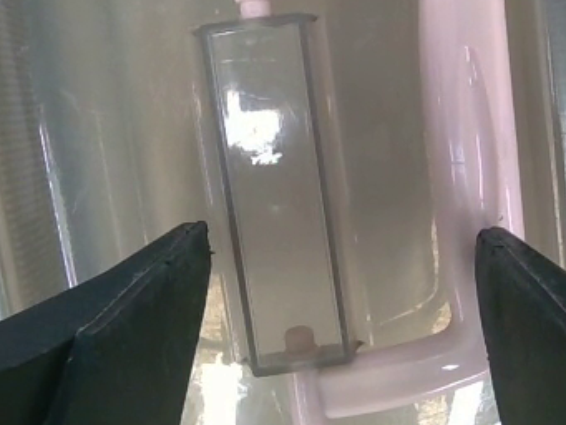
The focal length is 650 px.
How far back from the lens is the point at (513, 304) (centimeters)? 11.4 centimeters.
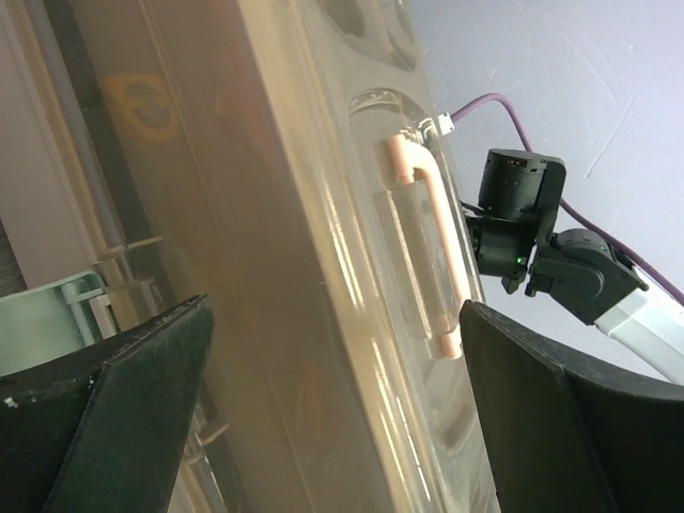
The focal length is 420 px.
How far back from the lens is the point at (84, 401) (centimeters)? 7.4 centimeters.
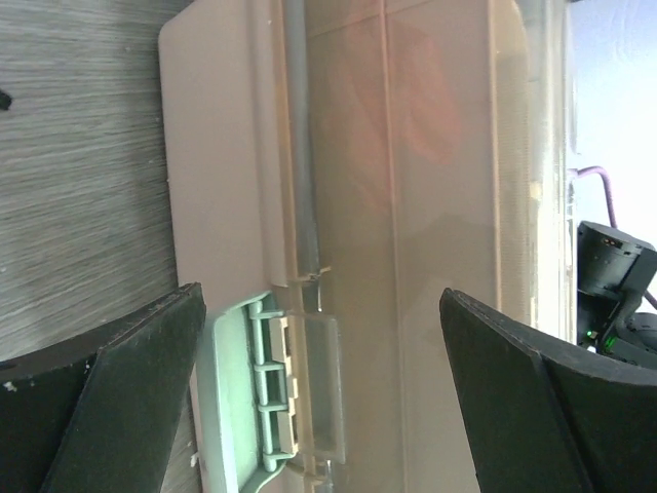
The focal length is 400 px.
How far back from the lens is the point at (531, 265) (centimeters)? 15.9 centimeters.
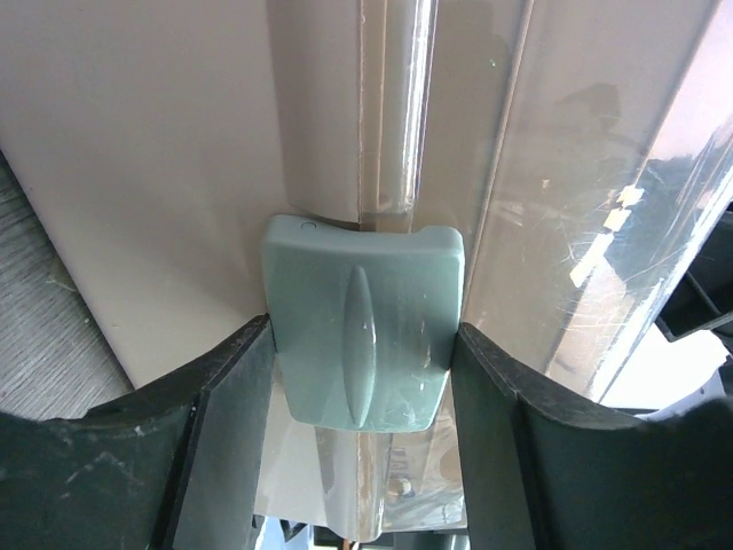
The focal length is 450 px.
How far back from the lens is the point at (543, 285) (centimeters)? 14.5 centimeters.
